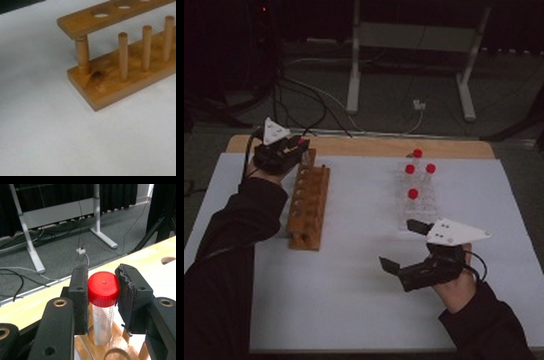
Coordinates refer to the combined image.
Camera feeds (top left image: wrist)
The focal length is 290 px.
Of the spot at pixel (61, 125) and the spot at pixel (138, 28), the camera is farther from the spot at pixel (138, 28).
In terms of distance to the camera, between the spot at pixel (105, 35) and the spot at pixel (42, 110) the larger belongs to the spot at pixel (105, 35).
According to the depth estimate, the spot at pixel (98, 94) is 316 millimetres from the camera.
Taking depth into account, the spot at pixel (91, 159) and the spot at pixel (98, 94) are 73 millimetres apart.
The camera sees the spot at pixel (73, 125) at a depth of 306 millimetres.
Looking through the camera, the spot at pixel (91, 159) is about 273 millimetres away.
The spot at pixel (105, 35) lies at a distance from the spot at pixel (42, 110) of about 167 millimetres.
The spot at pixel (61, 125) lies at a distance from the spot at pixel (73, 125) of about 13 millimetres.
